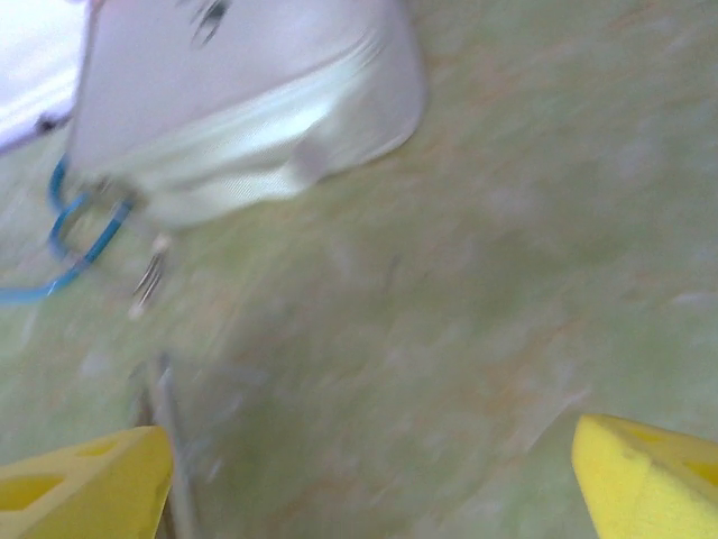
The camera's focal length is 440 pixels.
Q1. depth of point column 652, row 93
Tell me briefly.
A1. Around 27.3 centimetres.

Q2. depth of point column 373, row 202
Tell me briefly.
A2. Around 31.6 centimetres.

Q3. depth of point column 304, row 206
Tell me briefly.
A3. Around 33.7 centimetres.

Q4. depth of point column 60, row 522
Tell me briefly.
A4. Around 6.3 centimetres.

